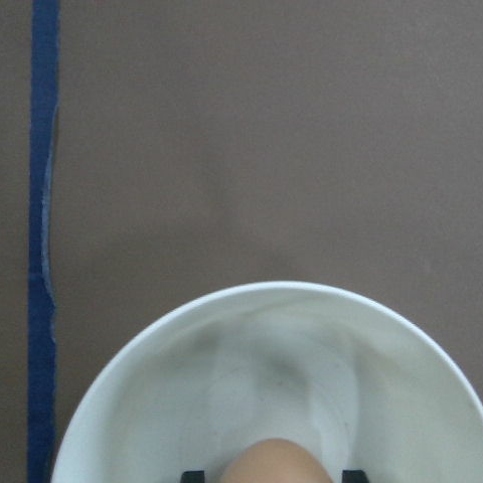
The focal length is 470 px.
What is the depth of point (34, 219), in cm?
16.8
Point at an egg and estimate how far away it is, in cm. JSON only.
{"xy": [280, 462], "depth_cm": 15.7}
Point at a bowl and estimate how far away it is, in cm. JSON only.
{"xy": [170, 403], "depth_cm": 16.0}
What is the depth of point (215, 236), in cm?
17.2
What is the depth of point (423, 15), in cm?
18.0
